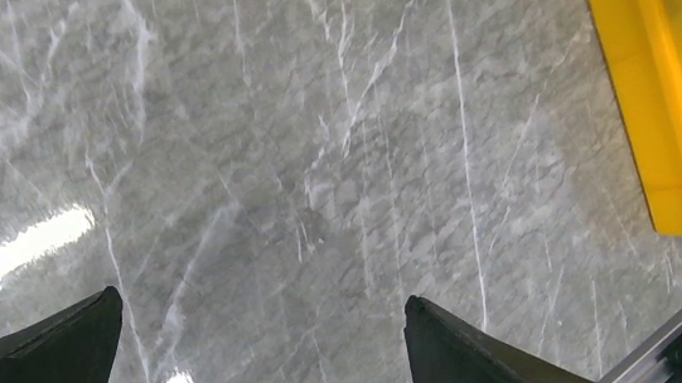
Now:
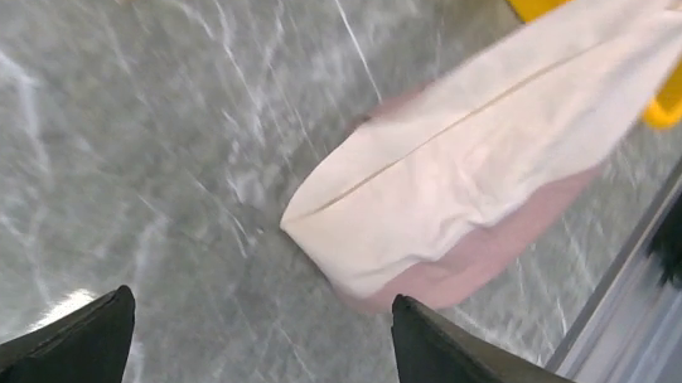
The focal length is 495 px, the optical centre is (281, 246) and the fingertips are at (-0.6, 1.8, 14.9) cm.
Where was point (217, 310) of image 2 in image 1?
[261, 304]
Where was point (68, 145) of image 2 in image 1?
[168, 108]
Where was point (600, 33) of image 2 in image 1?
out of view
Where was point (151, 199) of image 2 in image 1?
[230, 183]
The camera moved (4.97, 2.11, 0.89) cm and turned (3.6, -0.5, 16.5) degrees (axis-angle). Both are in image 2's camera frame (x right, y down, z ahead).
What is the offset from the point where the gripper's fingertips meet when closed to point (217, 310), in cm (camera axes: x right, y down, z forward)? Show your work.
Same point in image 1: (261, 304)
Lens distortion: small
With the camera's turn undone = (261, 304) rotated by (-3.6, 0.5, -16.5) degrees = (287, 338)
Shift in x = 287 − 217 = 70 px
Pixels from centre = 287 − 281 = 6 px
Depth = (focal length × move right − pixels from centre × move ahead) / shift = (495 × 4.97 − 6 × 0.89) / 70 = (2460.15 − 5.34) / 70 = 2454.81 / 70 = 35.1 cm
Right of the camera = (x − centre x) × depth / focal length = (217 − 281) × 35.1 / 495 = -4.5 cm
Down from the camera = (y − centre y) × depth / focal length = (310 − 246) × 35.1 / 495 = 4.5 cm
Offset = (right, down, depth) − fingertips = (-4.5, 4.5, 35.1) − (-0.6, 1.8, 14.9) = (-3.9, 2.7, 20.2) cm
Is that point where the fingertips would close? no
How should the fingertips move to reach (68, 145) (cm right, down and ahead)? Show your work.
Same point in image 1: (168, 108)
Lens distortion: small
With the camera's turn undone = (168, 108) rotated by (-3.6, 0.5, -16.5) degrees = (144, 177)
Shift in x = 144 − 68 = 76 px
Pixels from centre = 144 − 281 = -137 px
Depth = (focal length × move right − pixels from centre × move ahead) / shift = (495 × 4.97 − (-137) × 0.89) / 76 = (2460.15 − (-121.93)) / 76 = 2582.08 / 76 = 34.0 cm
Right of the camera = (x − centre x) × depth / focal length = (68 − 281) × 34.0 / 495 = -14.6 cm
Down from the camera = (y − centre y) × depth / focal length = (145 − 246) × 34.0 / 495 = -6.9 cm
Offset = (right, down, depth) − fingertips = (-14.6, -6.9, 34.0) − (-0.6, 1.8, 14.9) = (-14.0, -8.7, 19.1) cm
Is that point where the fingertips would close? no
